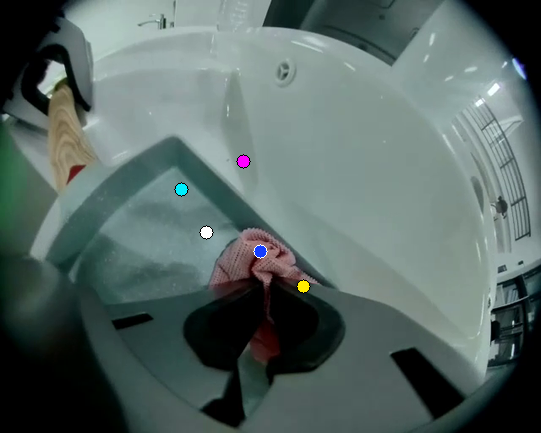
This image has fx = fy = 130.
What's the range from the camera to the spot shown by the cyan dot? 0.099 m.
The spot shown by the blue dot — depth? 0.108 m.
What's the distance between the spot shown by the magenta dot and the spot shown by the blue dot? 0.117 m.
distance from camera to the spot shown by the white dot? 0.103 m.
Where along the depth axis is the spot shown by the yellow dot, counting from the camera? 0.082 m.
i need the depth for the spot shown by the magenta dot 0.160 m.
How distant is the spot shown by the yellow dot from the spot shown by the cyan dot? 0.128 m.
